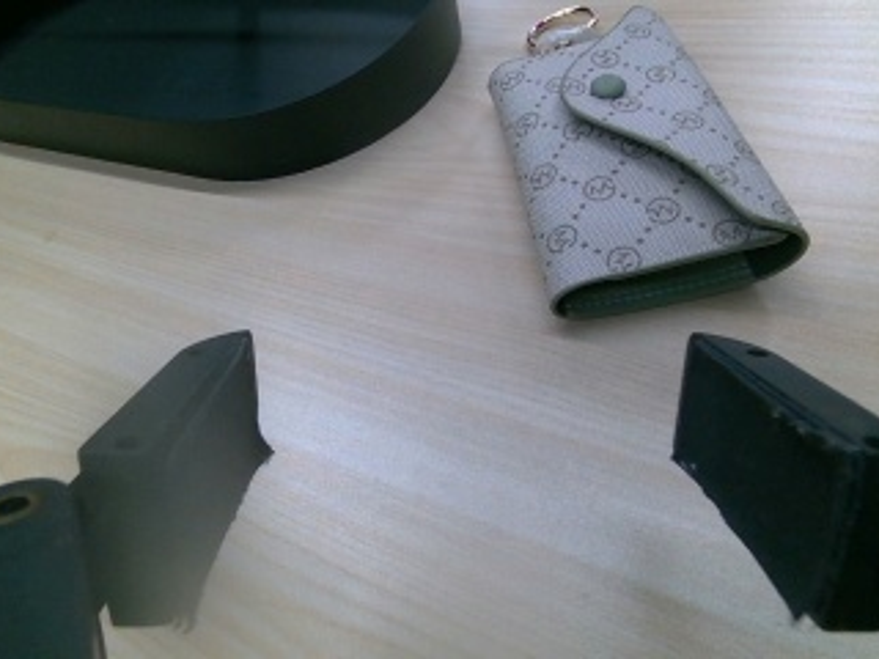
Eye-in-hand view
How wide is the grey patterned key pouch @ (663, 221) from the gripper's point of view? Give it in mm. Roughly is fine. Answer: Approximately 59 mm.
